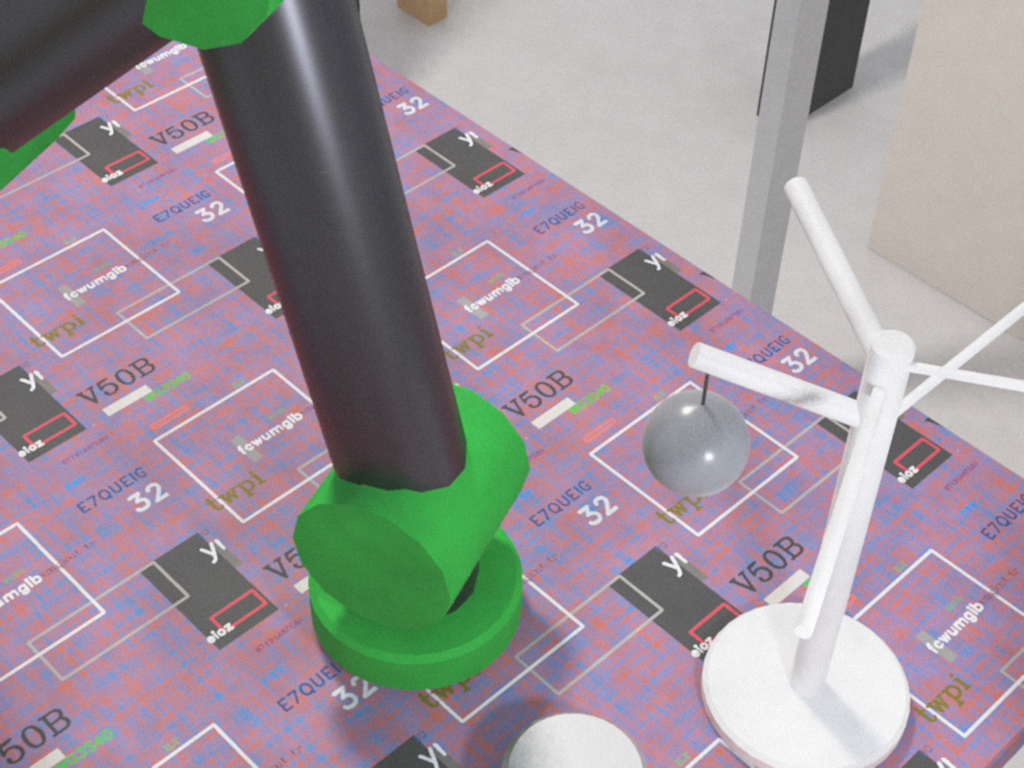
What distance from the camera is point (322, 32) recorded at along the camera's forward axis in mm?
779

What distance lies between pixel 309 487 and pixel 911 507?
414mm

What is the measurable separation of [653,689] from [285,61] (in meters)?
0.47

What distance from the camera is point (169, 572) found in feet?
3.60

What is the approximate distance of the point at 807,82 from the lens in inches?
83.99

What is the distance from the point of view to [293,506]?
3.743 ft

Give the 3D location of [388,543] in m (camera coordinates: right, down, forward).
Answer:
(-0.070, 0.090, 0.952)

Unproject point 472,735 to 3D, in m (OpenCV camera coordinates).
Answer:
(-0.024, 0.212, 1.016)

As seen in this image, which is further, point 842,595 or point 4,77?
point 842,595

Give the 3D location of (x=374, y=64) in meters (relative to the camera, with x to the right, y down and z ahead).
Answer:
(-0.124, -0.287, 1.512)

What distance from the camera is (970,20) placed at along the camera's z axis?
238.6cm

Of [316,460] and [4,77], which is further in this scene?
[316,460]

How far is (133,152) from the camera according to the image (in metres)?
1.41

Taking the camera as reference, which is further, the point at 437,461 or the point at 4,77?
the point at 437,461

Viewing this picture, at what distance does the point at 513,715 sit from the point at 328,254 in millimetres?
336

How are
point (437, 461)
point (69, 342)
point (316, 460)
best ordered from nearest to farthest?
point (437, 461)
point (316, 460)
point (69, 342)

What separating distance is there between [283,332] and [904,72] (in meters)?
2.13

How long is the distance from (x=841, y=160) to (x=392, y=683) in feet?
6.83

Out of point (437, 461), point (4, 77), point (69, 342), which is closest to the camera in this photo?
point (4, 77)

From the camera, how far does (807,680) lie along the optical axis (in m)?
1.01

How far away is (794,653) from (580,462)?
214mm

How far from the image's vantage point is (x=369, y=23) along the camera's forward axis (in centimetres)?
319.0

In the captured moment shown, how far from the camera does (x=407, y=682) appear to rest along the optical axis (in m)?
1.03
